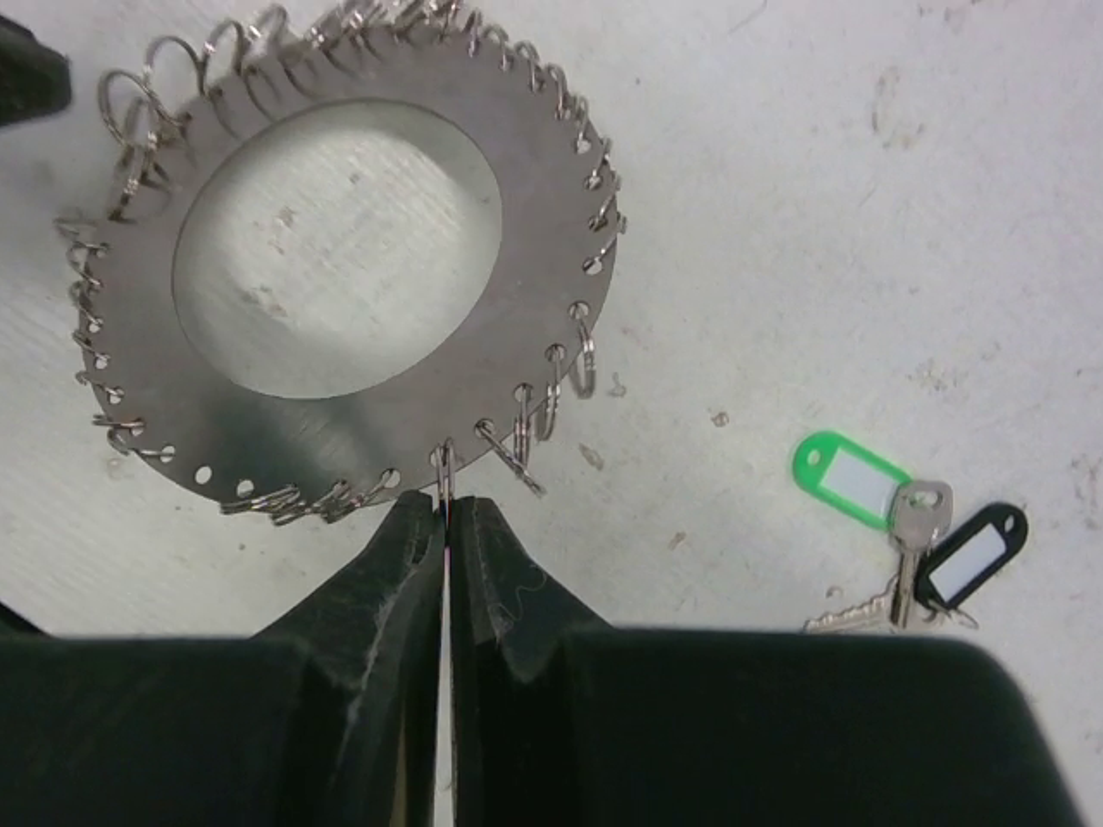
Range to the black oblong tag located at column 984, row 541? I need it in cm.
approx. 26.3 centimetres

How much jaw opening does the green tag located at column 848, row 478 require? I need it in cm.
approx. 2.2 centimetres

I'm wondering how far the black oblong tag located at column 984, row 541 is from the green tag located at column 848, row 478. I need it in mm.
approx. 59 millimetres

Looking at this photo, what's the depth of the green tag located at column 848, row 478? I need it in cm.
approx. 25.4 centimetres

